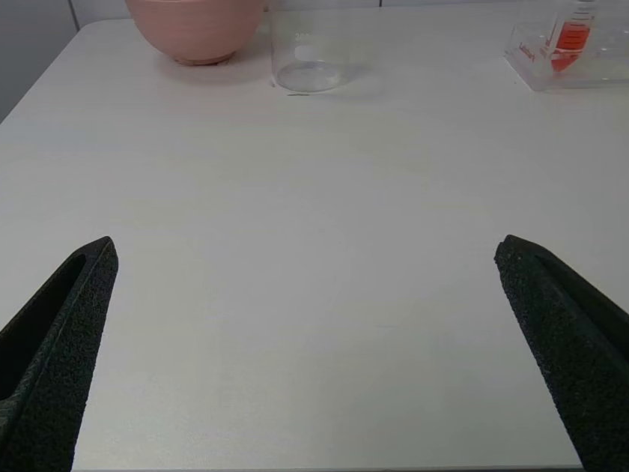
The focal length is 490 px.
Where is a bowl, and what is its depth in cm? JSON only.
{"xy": [198, 31], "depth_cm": 46.1}
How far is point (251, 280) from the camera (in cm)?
28.4
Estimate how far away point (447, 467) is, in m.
0.199
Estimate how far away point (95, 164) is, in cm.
38.2
